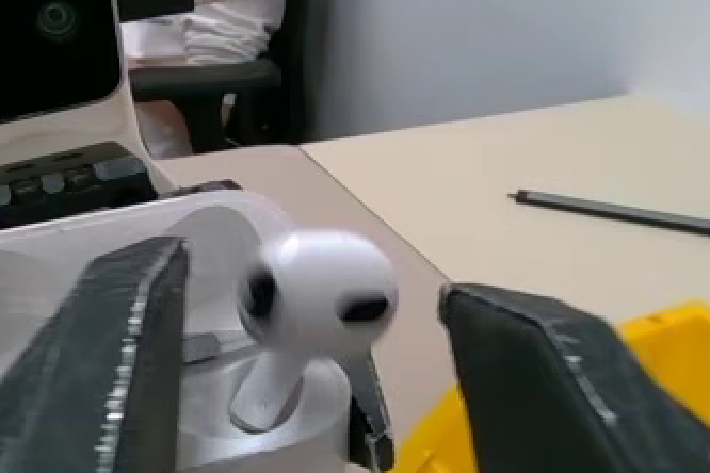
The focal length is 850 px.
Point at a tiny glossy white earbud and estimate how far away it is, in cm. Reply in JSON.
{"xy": [312, 299], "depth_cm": 10.0}
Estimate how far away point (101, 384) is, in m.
0.065
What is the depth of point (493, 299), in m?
0.089
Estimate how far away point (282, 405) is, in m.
0.107
